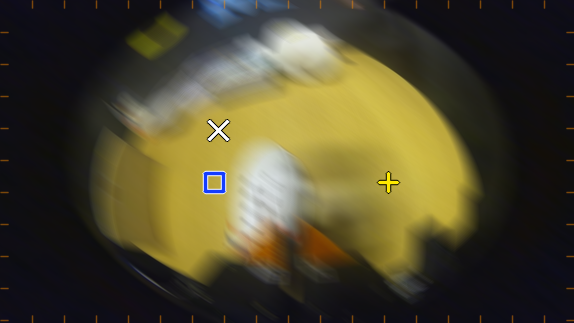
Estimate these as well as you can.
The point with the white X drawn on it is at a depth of 0.277 m.
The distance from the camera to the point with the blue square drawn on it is 0.233 m.
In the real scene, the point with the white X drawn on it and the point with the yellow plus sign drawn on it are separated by 0.334 m, point to point.
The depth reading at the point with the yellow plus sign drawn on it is 0.186 m.
